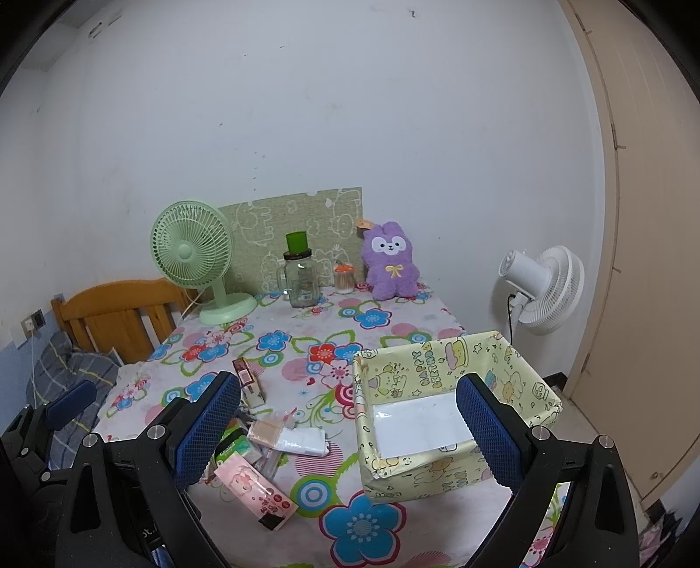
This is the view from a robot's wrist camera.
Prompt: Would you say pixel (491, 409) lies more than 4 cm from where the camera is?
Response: Yes

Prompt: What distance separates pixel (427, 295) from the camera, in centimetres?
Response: Roughly 67.5 cm

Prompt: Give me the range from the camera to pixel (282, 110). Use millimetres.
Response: Roughly 596 mm

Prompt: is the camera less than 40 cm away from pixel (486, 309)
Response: No

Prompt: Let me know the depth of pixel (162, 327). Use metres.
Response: Roughly 0.791 m

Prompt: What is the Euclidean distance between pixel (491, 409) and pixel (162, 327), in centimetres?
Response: Roughly 100.4 cm

